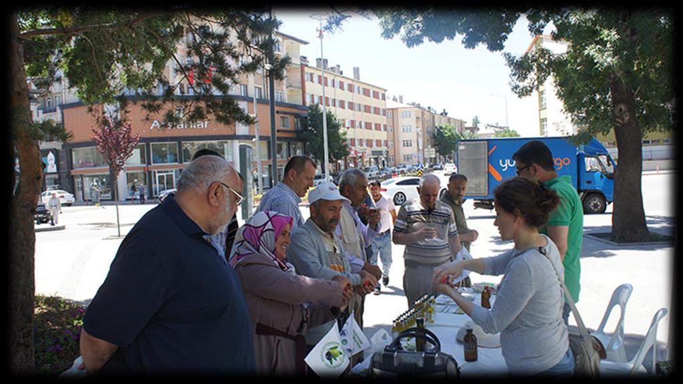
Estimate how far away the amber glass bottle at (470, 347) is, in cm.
285.0
